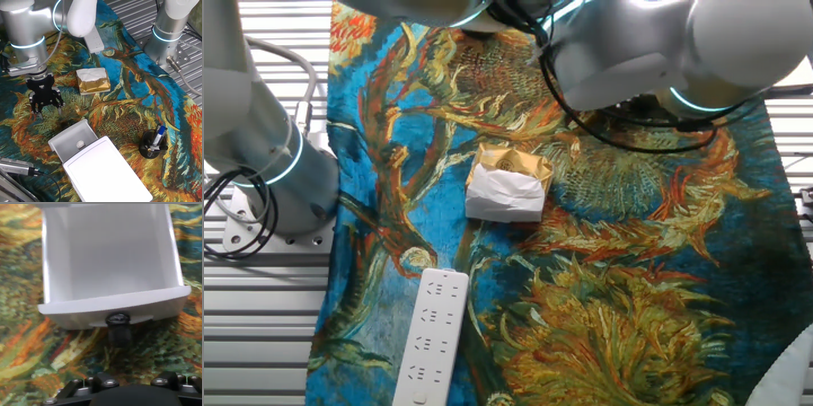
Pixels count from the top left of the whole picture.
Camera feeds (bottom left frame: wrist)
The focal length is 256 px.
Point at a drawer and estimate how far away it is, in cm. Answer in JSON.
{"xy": [109, 255], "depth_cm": 39.8}
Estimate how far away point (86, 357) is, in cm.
35.0
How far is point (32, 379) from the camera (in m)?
0.342
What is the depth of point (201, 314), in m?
0.369
